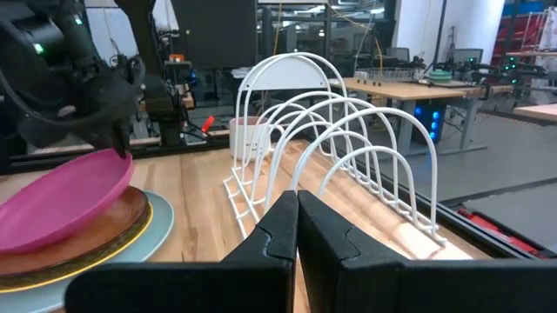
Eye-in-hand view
Distance from the claw tips to the pink plate at pixel <60, 204> is estimated at 18 inches.
